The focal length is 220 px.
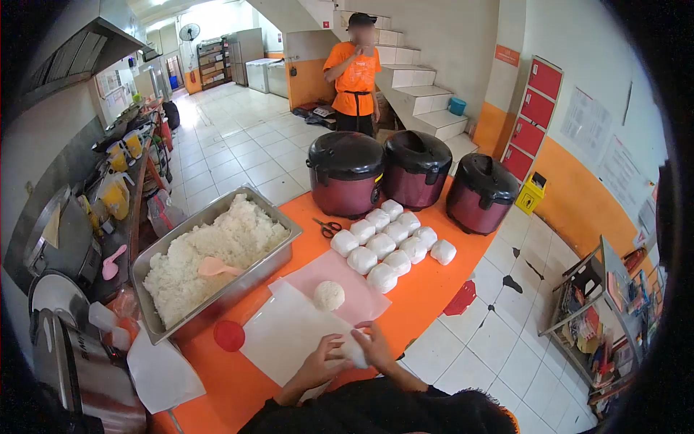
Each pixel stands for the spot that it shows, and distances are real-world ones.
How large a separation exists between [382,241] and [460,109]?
106.92 inches

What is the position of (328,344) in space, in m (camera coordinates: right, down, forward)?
(-0.012, 0.269, 0.412)

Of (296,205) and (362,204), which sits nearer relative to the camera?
(362,204)

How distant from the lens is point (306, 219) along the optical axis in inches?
33.57

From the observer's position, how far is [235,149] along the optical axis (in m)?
2.884

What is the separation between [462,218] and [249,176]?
2.200 meters

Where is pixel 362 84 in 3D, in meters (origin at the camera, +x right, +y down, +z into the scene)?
(0.211, -0.975, 1.442)

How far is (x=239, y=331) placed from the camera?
1.650ft

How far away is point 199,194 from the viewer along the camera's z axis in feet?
6.967

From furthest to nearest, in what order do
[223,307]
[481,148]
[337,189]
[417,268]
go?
1. [481,148]
2. [337,189]
3. [417,268]
4. [223,307]

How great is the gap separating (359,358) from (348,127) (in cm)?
166.9

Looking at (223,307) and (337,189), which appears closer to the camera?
(223,307)

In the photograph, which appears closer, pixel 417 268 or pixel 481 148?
pixel 417 268

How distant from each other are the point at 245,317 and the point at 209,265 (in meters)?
0.180

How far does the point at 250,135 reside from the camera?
3.231m

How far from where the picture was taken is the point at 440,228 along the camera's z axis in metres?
0.776

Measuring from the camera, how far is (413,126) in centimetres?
210.9

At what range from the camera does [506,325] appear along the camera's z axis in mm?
1196

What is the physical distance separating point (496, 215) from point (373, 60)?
4.531ft

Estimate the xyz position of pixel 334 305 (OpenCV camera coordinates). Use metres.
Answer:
(-0.001, 0.243, 0.570)

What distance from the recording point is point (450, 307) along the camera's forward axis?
1051 mm

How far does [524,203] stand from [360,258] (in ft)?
9.470

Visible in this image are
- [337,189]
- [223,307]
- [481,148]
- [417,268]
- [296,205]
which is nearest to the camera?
[223,307]
